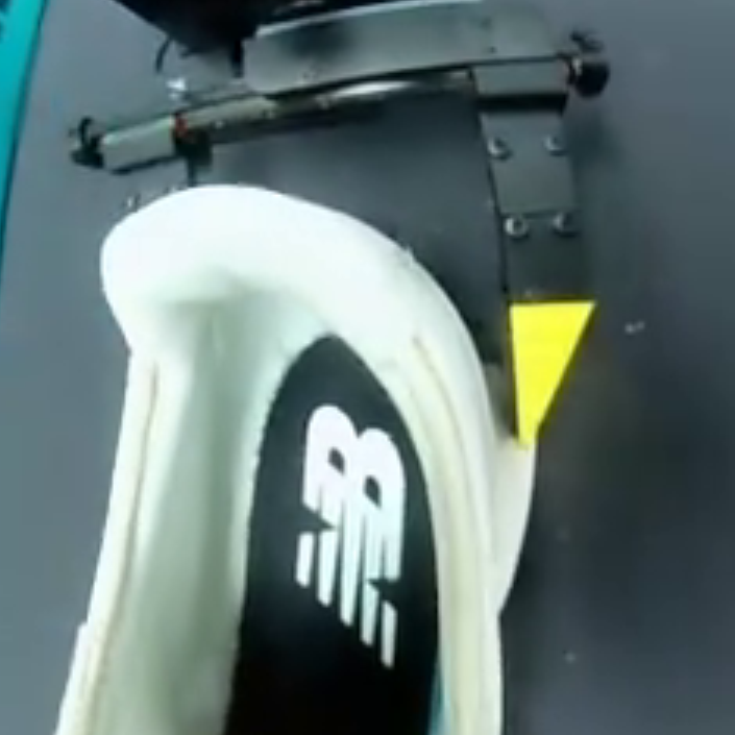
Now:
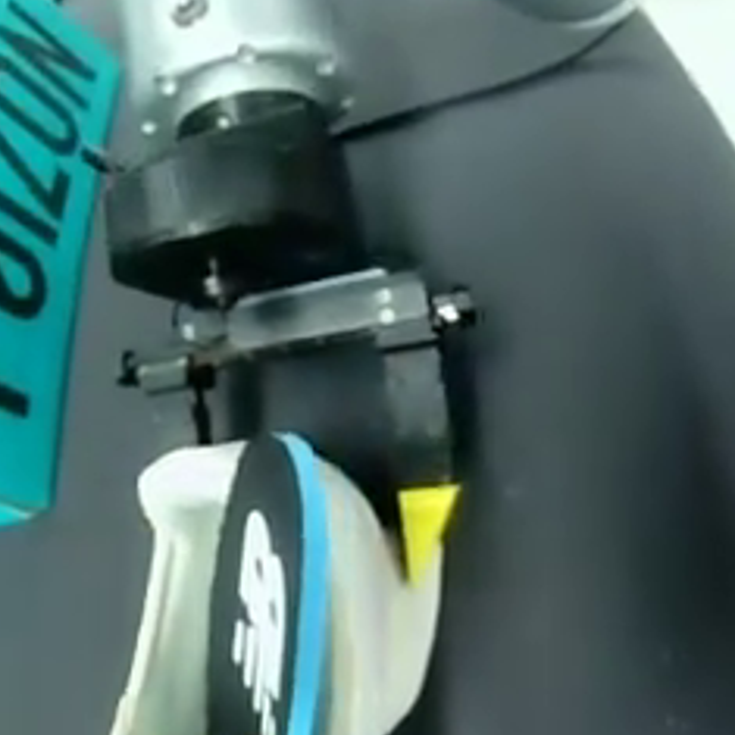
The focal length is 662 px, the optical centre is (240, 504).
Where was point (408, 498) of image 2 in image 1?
[521, 316]
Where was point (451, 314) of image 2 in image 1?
[576, 65]
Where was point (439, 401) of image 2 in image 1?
[562, 182]
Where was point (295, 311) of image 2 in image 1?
[347, 41]
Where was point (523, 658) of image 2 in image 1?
[649, 551]
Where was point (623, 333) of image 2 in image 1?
out of view
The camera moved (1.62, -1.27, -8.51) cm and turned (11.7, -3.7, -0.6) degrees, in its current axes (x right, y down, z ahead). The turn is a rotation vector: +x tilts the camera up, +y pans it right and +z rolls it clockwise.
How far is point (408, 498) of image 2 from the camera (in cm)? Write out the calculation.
In image 1: (521, 316)
Lens distortion: too large to triangulate
Estimated depth ≈ 22.7 cm
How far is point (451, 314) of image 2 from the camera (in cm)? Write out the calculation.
In image 1: (576, 65)
Lens distortion: too large to triangulate
Estimated depth ≈ 21.9 cm
